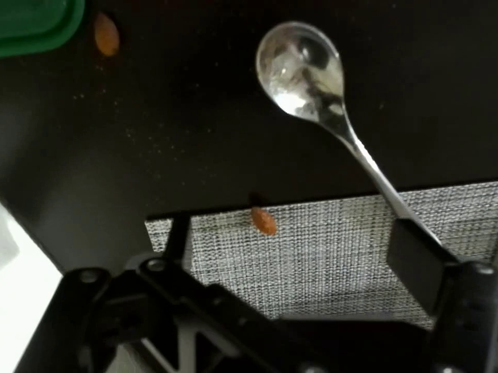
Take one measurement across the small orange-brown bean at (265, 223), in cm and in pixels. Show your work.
Real span: about 2.0 cm
Endpoints: (251, 209), (275, 233)
Span in pixels = sqrt((275 - 251)^2 + (233 - 209)^2) = 34 px
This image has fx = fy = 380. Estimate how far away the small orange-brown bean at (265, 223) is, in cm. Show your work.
Depth = focal length * real span / span in pixels = 380 * 2.0 / 34 = 22.4 cm
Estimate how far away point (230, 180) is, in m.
0.205
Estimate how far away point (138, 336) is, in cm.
11.7
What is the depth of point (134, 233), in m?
0.223
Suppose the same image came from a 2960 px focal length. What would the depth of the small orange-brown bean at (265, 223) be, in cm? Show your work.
Depth = focal length * real span / span in pixels = 2960 * 2.0 / 34 = 174.1 cm
